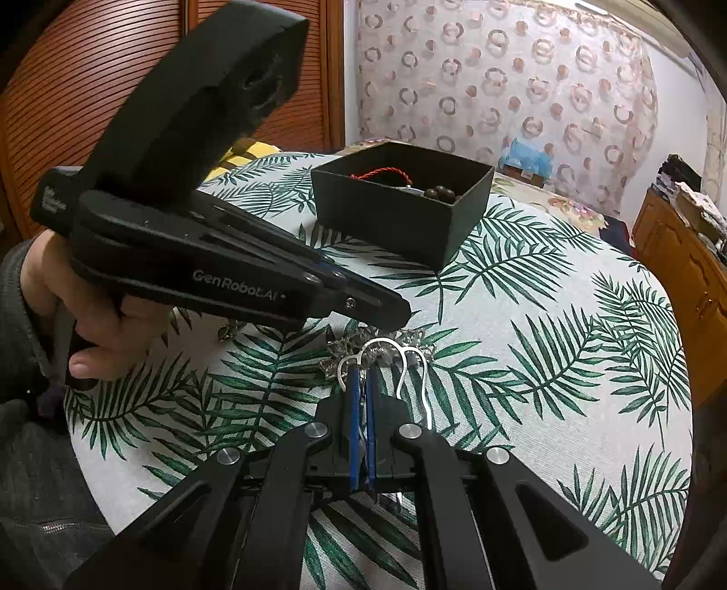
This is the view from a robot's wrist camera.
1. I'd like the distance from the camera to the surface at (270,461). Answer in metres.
Roughly 0.063 metres.
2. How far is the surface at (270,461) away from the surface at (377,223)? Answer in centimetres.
Somewhere around 18.6 centimetres.
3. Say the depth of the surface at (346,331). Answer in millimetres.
Roughly 170 millimetres from the viewpoint.
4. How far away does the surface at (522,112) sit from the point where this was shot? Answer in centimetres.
It's roughly 134.7 centimetres from the lens.
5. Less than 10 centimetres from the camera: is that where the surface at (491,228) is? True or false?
false
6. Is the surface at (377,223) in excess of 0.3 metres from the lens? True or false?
false
